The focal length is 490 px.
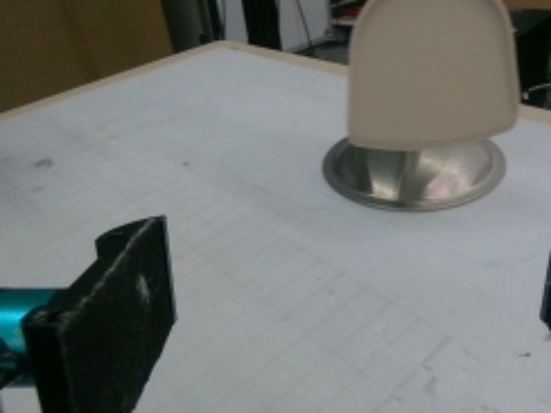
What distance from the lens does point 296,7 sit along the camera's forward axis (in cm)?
241.8

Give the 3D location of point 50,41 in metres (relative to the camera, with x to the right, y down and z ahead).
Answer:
(-0.785, -0.577, 1.793)

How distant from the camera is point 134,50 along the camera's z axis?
194.5 centimetres

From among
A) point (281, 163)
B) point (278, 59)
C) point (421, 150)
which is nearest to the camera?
point (421, 150)

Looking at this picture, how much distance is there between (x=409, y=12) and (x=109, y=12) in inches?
69.15

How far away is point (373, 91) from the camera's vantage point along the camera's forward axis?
0.36 metres

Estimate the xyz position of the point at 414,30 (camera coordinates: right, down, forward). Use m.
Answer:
(0.097, -0.123, 0.341)

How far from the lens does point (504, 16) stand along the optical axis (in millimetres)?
331

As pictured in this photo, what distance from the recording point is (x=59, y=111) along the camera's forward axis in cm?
63.1

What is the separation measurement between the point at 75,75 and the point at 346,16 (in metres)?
1.65

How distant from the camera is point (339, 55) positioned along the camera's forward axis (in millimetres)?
2701

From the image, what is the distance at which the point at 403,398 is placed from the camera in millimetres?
221

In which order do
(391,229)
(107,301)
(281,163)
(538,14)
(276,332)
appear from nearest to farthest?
(107,301) → (276,332) → (391,229) → (281,163) → (538,14)

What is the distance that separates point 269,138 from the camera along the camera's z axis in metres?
0.48

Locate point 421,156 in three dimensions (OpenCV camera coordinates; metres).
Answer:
(0.117, -0.039, 0.387)

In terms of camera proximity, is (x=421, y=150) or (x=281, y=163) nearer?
(x=421, y=150)

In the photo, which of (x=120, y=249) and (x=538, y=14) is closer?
(x=120, y=249)

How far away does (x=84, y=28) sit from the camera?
182.7 cm

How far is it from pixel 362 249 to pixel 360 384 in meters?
0.10

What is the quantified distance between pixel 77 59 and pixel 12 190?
5.125 feet

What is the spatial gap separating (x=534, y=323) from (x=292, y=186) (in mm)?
209

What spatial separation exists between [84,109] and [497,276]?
0.53 m

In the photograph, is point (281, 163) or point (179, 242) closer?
point (179, 242)
